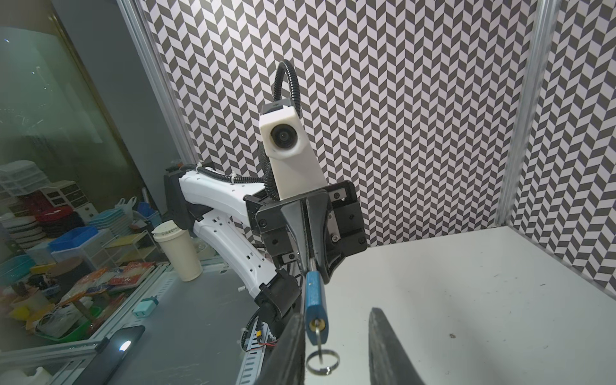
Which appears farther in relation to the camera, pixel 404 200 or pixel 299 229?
pixel 404 200

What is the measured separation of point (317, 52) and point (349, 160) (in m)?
0.294

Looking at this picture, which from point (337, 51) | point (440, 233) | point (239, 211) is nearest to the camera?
point (239, 211)

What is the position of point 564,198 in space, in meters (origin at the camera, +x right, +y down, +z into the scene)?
(0.638, -0.022, 0.587)

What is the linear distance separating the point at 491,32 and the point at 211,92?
2.553 feet

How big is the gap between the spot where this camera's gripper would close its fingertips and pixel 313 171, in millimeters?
143

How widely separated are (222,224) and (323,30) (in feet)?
1.707

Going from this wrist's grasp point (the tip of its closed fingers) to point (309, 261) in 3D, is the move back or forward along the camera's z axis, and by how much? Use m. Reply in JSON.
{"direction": "forward", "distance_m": 0.046}

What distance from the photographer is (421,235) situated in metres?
0.827

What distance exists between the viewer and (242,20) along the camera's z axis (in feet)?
1.770

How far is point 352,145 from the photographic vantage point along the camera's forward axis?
26.60 inches

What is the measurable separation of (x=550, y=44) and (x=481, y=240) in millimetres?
538

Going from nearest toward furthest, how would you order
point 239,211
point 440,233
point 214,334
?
point 239,211 < point 214,334 < point 440,233

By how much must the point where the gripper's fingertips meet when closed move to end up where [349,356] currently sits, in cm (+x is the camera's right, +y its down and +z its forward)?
(3.6, 24.4, 35.0)

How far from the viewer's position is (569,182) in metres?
0.568

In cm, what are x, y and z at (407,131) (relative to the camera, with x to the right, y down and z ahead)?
(23.6, -21.5, 67.0)

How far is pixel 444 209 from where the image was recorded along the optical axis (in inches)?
31.00

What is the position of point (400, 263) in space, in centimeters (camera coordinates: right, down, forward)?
(20.8, 16.8, 65.9)

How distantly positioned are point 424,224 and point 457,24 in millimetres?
570

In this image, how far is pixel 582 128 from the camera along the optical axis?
0.521 meters

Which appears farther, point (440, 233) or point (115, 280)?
point (115, 280)

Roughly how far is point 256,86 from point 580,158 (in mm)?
861

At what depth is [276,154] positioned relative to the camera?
17.9cm

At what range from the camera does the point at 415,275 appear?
611 millimetres

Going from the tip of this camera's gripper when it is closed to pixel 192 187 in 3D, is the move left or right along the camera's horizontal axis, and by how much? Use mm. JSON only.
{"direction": "left", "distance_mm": 261}

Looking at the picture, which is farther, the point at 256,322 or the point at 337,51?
the point at 337,51

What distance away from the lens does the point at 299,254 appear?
147 mm
